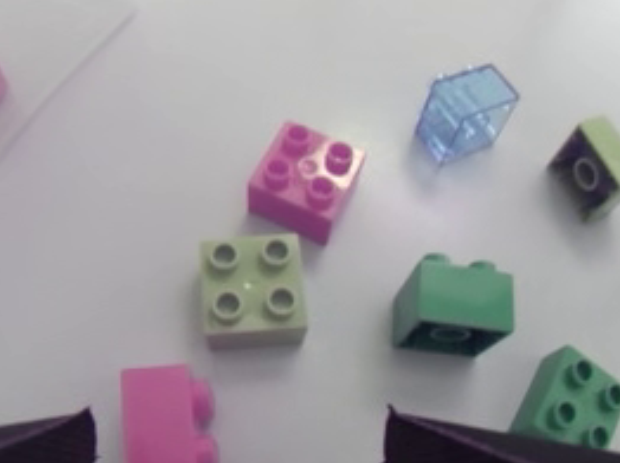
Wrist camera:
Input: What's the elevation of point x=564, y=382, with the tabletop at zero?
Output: 1.9 centimetres
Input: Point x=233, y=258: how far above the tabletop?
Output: 2.0 centimetres
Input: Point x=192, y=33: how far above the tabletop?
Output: 0.0 centimetres
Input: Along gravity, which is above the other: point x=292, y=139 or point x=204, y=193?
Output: point x=292, y=139
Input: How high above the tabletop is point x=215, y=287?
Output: 1.9 centimetres
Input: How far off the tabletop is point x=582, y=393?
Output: 1.9 centimetres
